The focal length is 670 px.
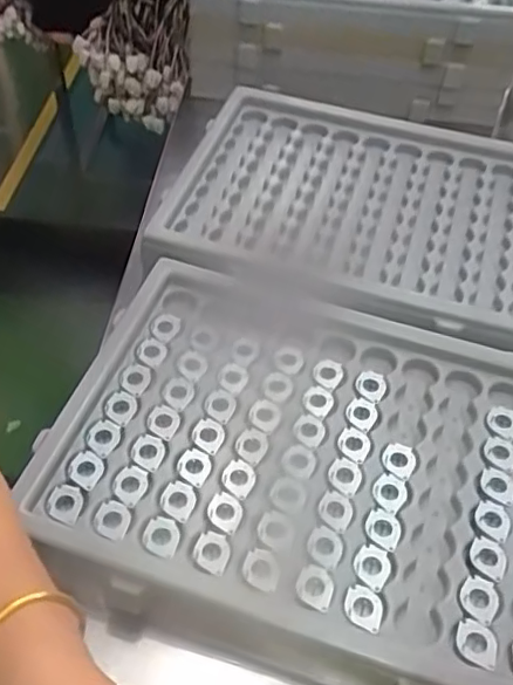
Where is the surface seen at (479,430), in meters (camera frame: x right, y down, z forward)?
(0.175, 0.070, 0.522)

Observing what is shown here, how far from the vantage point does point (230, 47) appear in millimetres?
852

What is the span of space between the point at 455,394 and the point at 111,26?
1.357 metres

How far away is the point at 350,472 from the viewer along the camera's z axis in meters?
0.489

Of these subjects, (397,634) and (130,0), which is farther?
(130,0)

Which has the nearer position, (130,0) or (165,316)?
(165,316)

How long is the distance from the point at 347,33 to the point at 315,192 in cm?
25.2

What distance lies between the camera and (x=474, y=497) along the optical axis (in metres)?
0.484

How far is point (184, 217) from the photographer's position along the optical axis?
0.673 m

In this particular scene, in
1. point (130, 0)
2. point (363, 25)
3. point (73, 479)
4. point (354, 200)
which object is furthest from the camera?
point (130, 0)

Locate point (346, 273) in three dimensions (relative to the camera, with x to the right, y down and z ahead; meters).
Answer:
(0.084, -0.063, 0.634)

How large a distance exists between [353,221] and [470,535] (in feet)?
1.167

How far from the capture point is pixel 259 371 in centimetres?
54.3

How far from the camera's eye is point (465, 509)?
47.5 cm

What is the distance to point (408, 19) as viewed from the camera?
2.789 ft

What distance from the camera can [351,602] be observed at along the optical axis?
16.60 inches

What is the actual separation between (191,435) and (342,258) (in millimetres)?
252

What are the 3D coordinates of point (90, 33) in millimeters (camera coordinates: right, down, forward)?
(-379, -699, 1594)

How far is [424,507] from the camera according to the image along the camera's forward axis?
1.562 ft

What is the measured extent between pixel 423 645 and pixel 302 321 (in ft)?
0.929

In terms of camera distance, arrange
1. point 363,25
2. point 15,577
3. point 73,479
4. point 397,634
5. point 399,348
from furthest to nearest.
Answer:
point 363,25 → point 399,348 → point 73,479 → point 397,634 → point 15,577

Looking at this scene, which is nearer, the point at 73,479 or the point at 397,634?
the point at 397,634

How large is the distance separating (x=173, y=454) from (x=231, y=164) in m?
0.374
